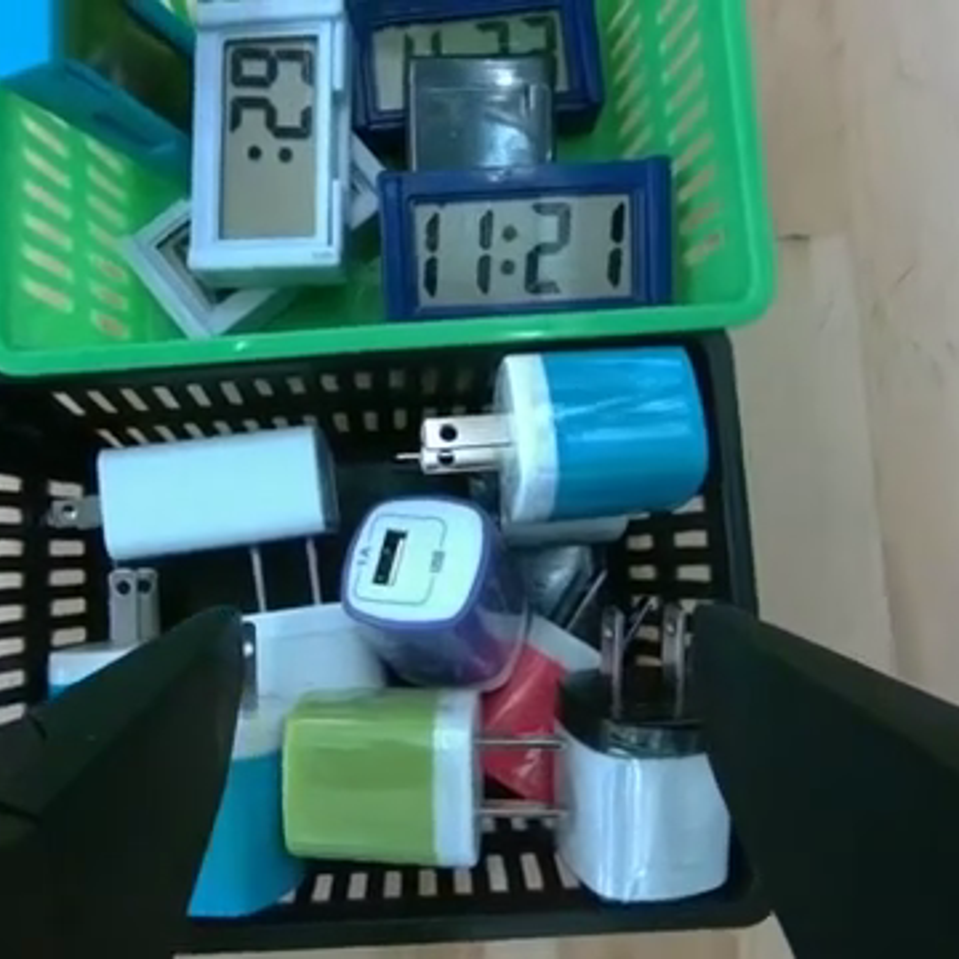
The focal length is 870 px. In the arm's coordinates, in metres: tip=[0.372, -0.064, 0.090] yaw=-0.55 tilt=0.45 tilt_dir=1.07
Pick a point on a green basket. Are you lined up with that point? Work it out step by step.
Green basket: pixel (73, 318)
Going straight down, the gripper lands at: (454, 617)
Offset right in the image ≈ -0.081 m
Offset up in the image ≈ 0.064 m
Image right, in the arm's axes = (cos(yaw), sin(yaw)) = (cos(-0.55), sin(-0.55)) = (0.853, -0.523)
Image up, in the arm's axes = (-sin(yaw), cos(yaw)) = (0.523, 0.853)
Move = offset right * image right + offset up * image up = -0.081 * (0.853, -0.523) + 0.064 * (0.523, 0.853) = (-0.036, 0.097) m
Target = tip + move = (0.372, -0.064) + (-0.036, 0.097) = (0.336, 0.033) m
Distance to move = sqrt((-0.036)^2 + 0.097^2) = 0.103 m
Lined up (within 0.02 m)? 0.103 >= 0.02, so no
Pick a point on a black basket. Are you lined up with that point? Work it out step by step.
Black basket: pixel (19, 430)
Going straight down, the gripper lands at: (454, 617)
Offset right in the image ≈ -0.089 m
Offset up in the image ≈ 0.038 m
Image right, in the arm's axes = (cos(yaw), sin(yaw)) = (cos(-0.55), sin(-0.55)) = (0.853, -0.523)
Image up, in the arm's axes = (-sin(yaw), cos(yaw)) = (0.523, 0.853)
Move = offset right * image right + offset up * image up = -0.089 * (0.853, -0.523) + 0.038 * (0.523, 0.853) = (-0.056, 0.079) m
Target = tip + move = (0.372, -0.064) + (-0.056, 0.079) = (0.316, 0.015) m
Distance to move = sqrt((-0.056)^2 + 0.079^2) = 0.097 m
Lined up (within 0.02 m)? 0.097 >= 0.02, so no
